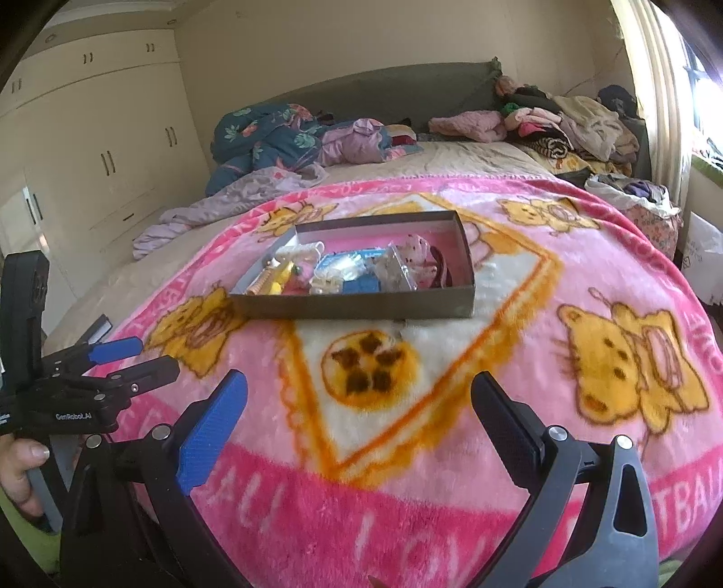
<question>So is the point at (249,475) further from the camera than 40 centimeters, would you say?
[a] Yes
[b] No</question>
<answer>[b] No</answer>
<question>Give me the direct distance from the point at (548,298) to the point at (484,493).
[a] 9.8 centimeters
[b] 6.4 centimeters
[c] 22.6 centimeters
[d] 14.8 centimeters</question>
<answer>[c] 22.6 centimeters</answer>
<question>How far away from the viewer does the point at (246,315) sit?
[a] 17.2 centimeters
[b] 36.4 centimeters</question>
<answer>[b] 36.4 centimeters</answer>
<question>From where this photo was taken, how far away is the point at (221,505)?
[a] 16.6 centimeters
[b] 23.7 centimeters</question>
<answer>[a] 16.6 centimeters</answer>
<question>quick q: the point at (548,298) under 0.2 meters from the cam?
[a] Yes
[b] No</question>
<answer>[b] No</answer>
